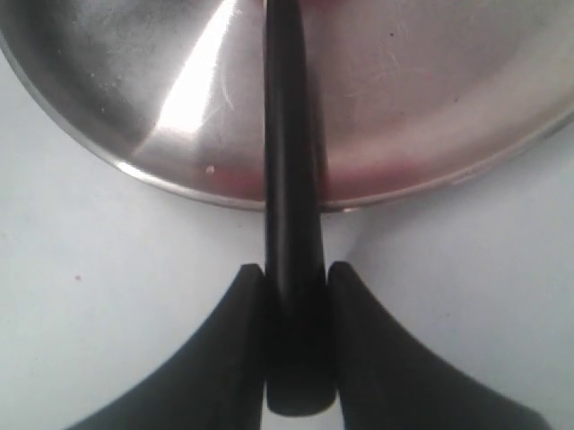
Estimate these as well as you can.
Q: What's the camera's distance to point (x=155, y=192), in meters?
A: 0.17m.
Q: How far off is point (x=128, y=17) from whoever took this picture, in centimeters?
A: 17cm.
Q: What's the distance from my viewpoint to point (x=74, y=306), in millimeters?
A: 163mm.
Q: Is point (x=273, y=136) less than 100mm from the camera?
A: No.
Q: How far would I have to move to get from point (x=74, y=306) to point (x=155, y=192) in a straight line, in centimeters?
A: 5cm.
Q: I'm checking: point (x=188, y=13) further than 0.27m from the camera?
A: No.
